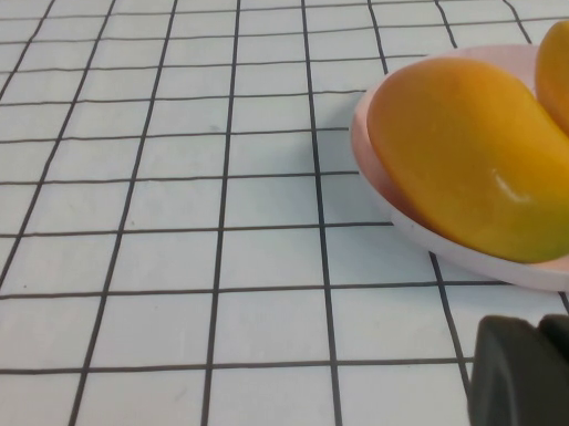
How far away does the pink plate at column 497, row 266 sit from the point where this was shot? Depth: 10.7in.
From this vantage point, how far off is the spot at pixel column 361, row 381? About 10.0in.
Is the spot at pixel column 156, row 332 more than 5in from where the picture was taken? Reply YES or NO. YES
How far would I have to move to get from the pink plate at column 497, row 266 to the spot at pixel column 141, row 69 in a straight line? Around 10.8in.
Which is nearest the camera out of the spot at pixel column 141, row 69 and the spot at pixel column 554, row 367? It looks like the spot at pixel column 554, row 367 is nearer.
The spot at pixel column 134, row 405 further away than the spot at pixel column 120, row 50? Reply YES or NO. NO
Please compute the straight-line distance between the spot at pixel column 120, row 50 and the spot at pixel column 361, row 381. Roughly 12.1in in a straight line.
